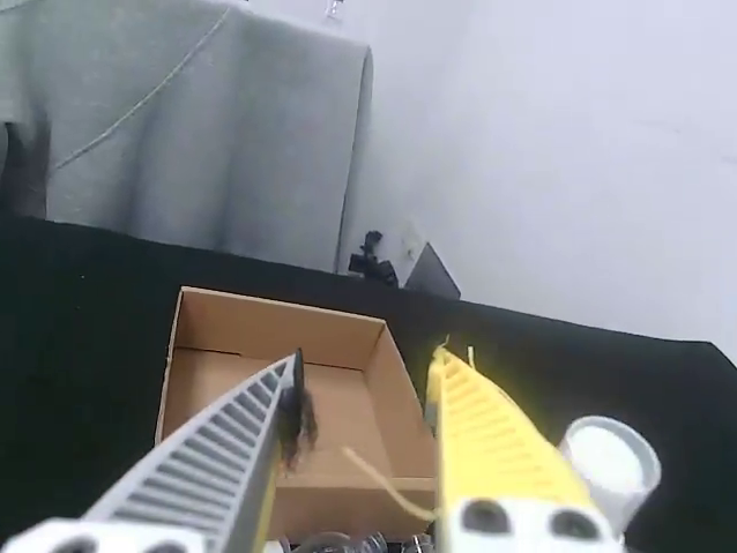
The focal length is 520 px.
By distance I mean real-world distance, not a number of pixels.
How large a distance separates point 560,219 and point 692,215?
0.280 metres

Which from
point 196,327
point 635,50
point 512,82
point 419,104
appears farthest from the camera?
point 419,104

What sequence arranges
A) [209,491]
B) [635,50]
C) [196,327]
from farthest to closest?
[635,50] > [196,327] > [209,491]

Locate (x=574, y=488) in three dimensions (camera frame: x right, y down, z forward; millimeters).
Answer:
(33, 34, 85)

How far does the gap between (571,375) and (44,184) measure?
60.2cm

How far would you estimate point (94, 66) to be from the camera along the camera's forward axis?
1.715 feet

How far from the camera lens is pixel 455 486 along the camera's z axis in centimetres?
8.5

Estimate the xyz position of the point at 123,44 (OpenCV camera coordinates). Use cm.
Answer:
(-24.6, -23.3, 51.9)

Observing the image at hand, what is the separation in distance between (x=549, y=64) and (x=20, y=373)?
117.9cm

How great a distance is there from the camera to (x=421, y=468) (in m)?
0.340

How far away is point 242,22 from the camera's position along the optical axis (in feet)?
1.849

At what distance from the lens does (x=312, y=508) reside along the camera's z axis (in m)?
0.274

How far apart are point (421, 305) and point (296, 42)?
12.96 inches

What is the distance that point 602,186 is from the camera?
99.4cm

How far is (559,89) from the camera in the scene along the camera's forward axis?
44.58 inches

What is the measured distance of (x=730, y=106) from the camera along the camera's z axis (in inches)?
30.63

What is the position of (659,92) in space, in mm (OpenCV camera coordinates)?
(492, -312, 899)

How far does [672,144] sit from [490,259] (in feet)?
1.645

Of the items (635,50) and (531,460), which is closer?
(531,460)

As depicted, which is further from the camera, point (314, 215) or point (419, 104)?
point (419, 104)

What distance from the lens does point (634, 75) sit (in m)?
0.952

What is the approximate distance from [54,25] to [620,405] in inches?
26.71

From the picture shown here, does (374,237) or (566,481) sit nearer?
(566,481)
